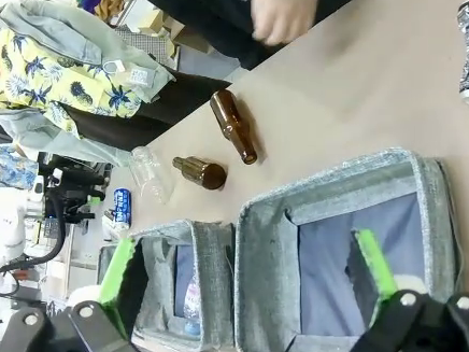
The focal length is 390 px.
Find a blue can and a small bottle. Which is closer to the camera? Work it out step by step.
Blue can: pixel (123, 196), depth ≈ 117.7 cm
Small bottle: pixel (232, 124), depth ≈ 71.0 cm
Compare the depths: 71.0 < 117.7
Closer to the camera: small bottle
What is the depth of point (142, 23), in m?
3.63
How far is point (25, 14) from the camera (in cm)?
114.1
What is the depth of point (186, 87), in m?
1.34
